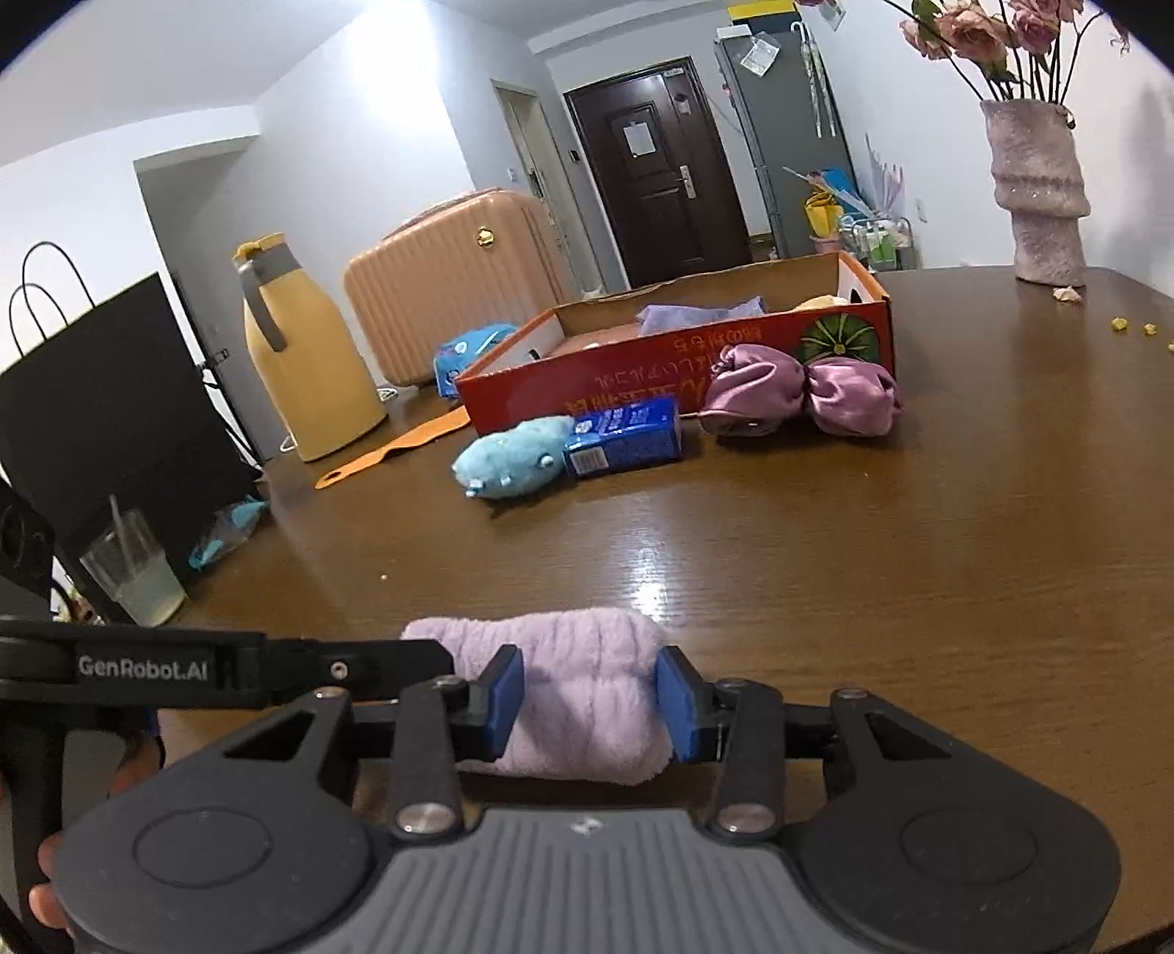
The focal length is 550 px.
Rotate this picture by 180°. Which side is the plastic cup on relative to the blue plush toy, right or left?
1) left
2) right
2)

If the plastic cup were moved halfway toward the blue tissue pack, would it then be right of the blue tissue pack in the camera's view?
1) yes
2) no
2)

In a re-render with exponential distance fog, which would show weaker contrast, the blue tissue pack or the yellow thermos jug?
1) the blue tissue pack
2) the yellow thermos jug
2)

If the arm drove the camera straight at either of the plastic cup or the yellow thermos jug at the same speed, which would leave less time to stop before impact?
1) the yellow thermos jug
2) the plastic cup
2)

